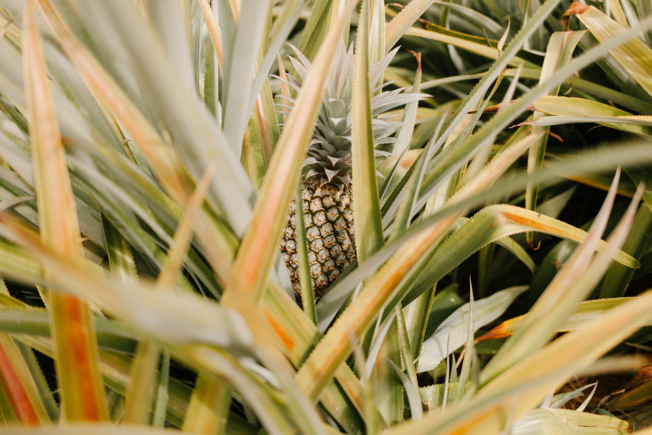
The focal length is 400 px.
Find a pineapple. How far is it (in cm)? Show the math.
Position in the image: (334, 169)
Endpoints: (315, 295), (352, 44)
Size in the image = √((352 - 315)² + (295 - 44)²) = 254 px
True size ≈ 37.1 cm
Distance from the camera = focal length · true size / size in the image = 400 · 37.1 / 254 = 58.4 cm
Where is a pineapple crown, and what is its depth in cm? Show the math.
Position in the image: (340, 116)
Endpoints: (326, 184), (352, 44)
Size in the image = √((352 - 326)² + (184 - 44)²) = 142 px
True size ≈ 20.2 cm
Distance from the camera = focal length · true size / size in the image = 400 · 20.2 / 142 = 56.9 cm
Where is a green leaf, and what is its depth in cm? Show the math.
Position in the image: (489, 233)
Endpoints: (423, 267), (628, 255)
Size in the image = √((628 - 423)² + (267 - 255)²) = 205 px
True size ≈ 26.4 cm
Distance from the camera = focal length · true size / size in the image = 400 · 26.4 / 205 = 51.5 cm
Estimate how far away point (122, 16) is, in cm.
28.1
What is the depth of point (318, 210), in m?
0.58
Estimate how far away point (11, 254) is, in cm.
44.8
